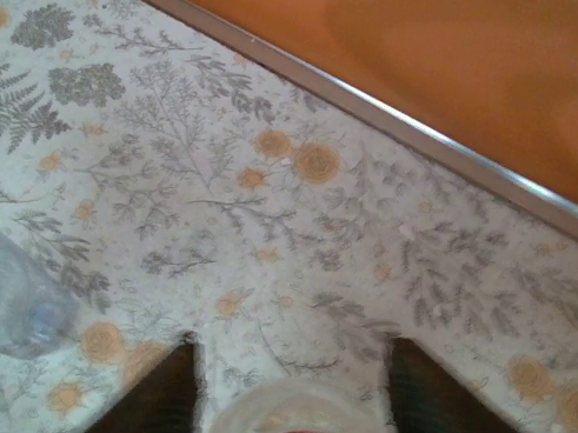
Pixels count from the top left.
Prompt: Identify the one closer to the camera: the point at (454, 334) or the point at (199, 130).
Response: the point at (454, 334)

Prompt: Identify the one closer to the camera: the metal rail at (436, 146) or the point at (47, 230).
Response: the point at (47, 230)

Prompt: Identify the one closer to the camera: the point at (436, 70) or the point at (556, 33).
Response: the point at (556, 33)

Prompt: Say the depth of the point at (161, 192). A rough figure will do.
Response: ~367 millimeters

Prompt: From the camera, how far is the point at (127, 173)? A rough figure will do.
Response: ~373 millimeters

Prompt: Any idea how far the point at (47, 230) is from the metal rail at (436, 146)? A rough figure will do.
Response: ~327 millimeters

